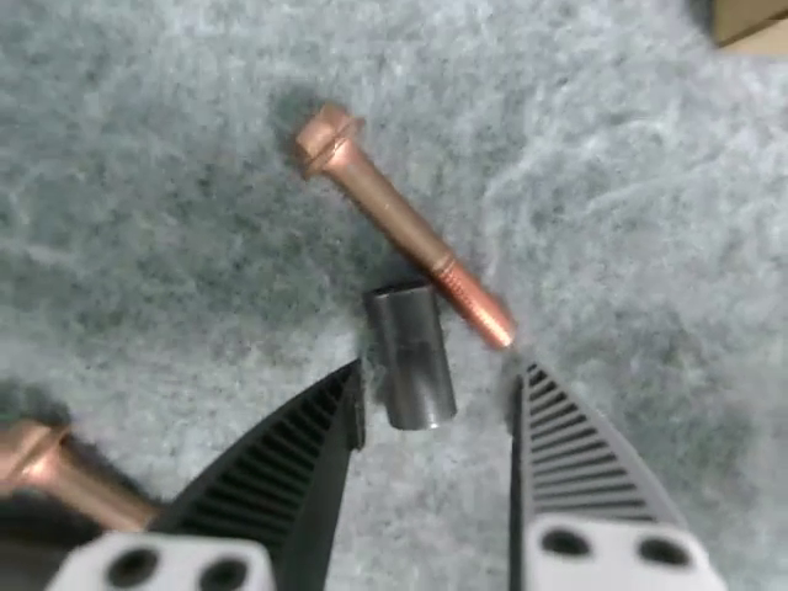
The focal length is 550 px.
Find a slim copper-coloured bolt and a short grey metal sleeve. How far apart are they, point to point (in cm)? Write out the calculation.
Slim copper-coloured bolt: at (329, 150), depth ~ 12.9 cm
Short grey metal sleeve: at (403, 310), depth ~ 13.3 cm
Gap across the image ~ 4.1 cm
Depth gap = 13.3 - 12.9 = 0.4 cm
Distance = sqrt(gap across the image**2 + depth gap**2) = sqrt(4.1**2 + 0.4**2) = 4.1 cm
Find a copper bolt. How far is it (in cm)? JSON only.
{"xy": [33, 458], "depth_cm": 12.5}
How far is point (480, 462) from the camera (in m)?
0.15
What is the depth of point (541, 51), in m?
0.14
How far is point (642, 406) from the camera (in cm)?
15.4
